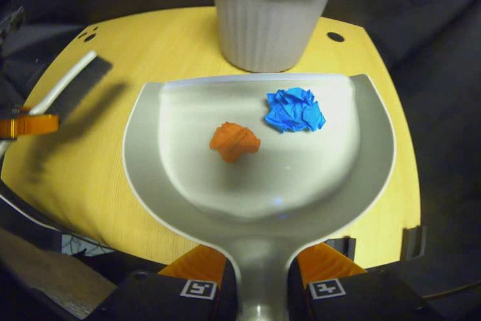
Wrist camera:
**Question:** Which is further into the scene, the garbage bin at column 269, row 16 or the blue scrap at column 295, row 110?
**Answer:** The garbage bin.

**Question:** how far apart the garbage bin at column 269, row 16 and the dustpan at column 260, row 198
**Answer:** ~264 millimetres.

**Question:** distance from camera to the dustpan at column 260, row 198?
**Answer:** ~161 millimetres.

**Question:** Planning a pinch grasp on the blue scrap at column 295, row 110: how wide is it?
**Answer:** ~47 millimetres.

